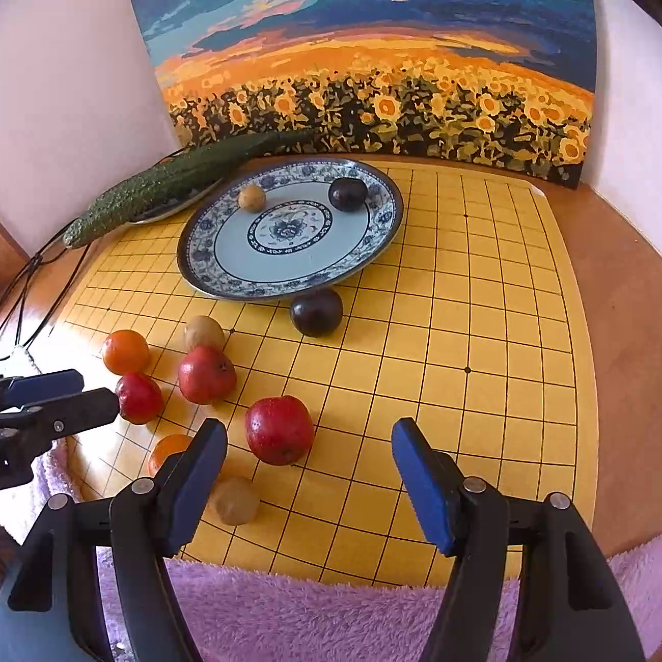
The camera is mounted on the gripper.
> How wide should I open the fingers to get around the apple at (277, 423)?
2.9 centimeters
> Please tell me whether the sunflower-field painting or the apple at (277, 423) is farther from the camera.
the sunflower-field painting
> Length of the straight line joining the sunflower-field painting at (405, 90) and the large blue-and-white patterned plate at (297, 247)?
20.0 centimeters
